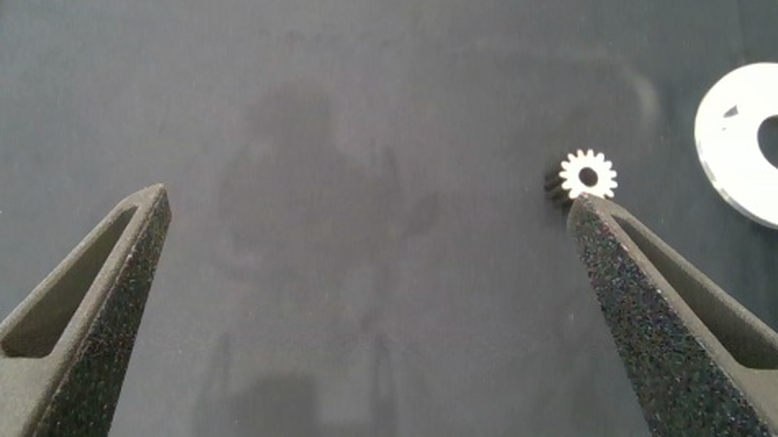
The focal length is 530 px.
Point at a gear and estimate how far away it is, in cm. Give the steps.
Pixel: (585, 177)
Endpoints: (550, 178), (615, 171)
Size in pixels = √((615 − 550)² + (178 − 171)²) = 65 px
Physical size ≈ 4.6 cm
Distance = focal length × physical size ÷ size in pixels = 530 × 4.6 ÷ 65 = 37.5 cm
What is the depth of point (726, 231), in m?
0.403
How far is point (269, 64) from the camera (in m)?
0.409
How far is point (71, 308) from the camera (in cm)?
9.1
